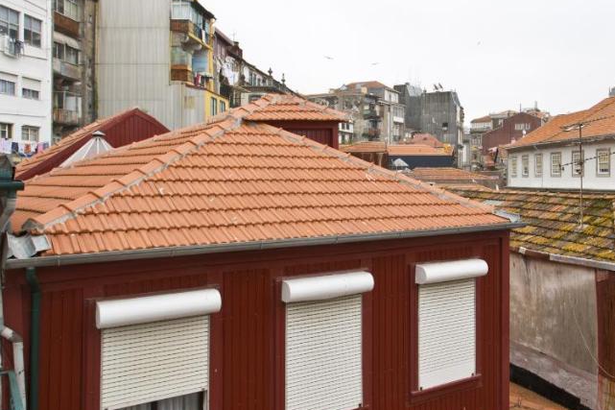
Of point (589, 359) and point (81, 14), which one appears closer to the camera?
point (589, 359)

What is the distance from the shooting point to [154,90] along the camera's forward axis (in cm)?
3832

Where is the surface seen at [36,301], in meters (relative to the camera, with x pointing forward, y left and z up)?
(5.90, 2.37, -0.88)

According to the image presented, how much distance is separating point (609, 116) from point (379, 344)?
117ft

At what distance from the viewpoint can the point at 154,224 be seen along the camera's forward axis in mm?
6573

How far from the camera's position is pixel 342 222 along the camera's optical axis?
735 cm

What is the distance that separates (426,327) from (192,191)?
11.2ft

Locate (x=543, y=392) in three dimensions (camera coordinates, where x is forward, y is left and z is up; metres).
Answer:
(10.87, -4.55, -3.62)

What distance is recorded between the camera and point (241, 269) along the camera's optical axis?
6.70 meters

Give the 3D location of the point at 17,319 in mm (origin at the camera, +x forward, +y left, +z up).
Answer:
(5787, 2486, -1012)

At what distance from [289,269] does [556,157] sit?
1412 inches

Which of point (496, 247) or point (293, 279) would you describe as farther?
point (496, 247)

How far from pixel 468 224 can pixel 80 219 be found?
470cm

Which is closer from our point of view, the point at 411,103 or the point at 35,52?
the point at 35,52

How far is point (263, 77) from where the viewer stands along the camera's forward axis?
60.2 m

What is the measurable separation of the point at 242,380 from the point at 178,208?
199 cm

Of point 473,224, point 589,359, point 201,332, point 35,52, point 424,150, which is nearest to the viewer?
point 201,332

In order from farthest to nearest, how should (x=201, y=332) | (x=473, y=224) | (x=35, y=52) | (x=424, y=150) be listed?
(x=424, y=150) → (x=35, y=52) → (x=473, y=224) → (x=201, y=332)

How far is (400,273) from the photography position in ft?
25.0

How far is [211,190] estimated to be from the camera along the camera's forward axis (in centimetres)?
737

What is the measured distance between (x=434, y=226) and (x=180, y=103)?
31553mm

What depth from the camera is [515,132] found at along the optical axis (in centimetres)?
6731

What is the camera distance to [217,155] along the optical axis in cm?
811
